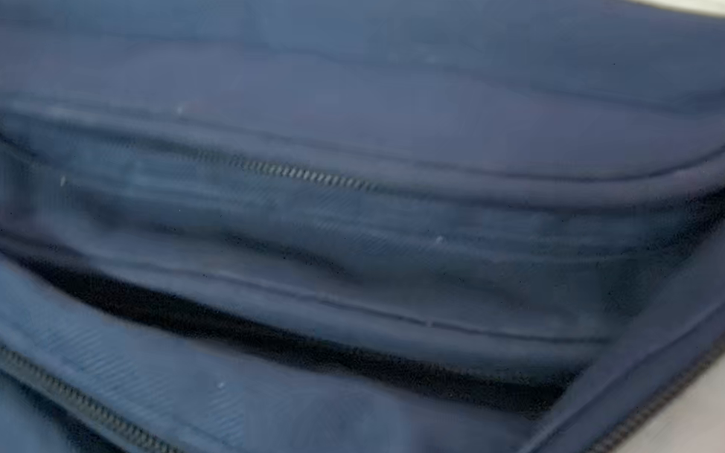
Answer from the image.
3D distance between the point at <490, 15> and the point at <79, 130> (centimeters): 9.9
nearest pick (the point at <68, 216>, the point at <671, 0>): point at <671, 0>
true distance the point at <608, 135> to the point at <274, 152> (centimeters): 6.5
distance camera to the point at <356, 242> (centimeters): 10.8
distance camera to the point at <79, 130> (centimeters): 12.5
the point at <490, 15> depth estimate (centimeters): 11.1
